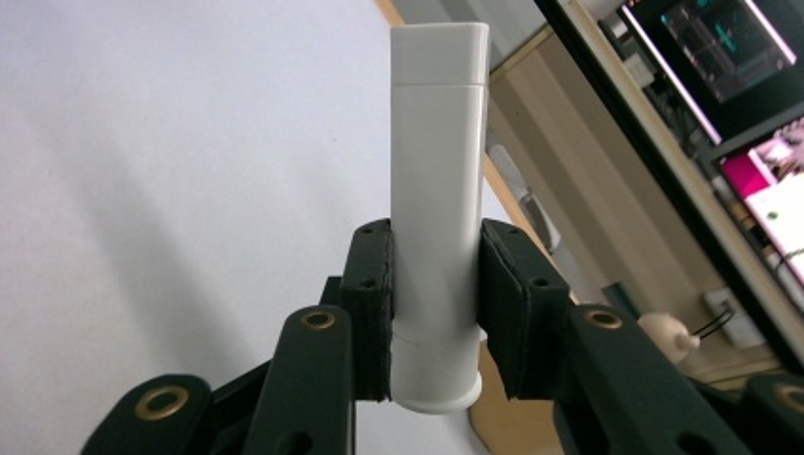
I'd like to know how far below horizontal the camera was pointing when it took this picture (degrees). 34 degrees
